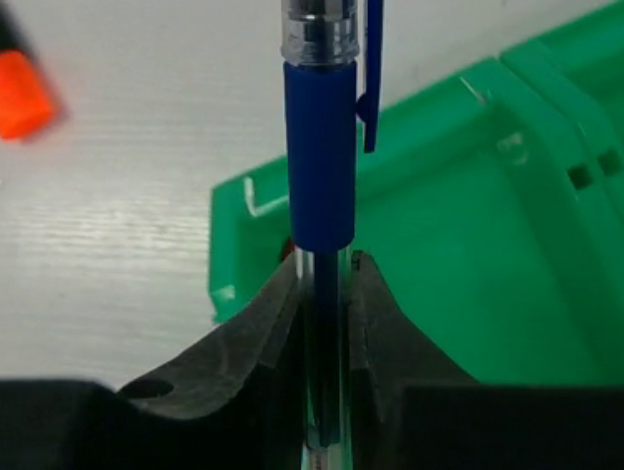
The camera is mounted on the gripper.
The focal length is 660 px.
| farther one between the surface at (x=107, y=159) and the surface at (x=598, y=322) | the surface at (x=107, y=159) |
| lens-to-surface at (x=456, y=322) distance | 26.4 cm |
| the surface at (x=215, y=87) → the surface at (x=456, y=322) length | 14.4 cm |
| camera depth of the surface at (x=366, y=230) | 27.1 cm |
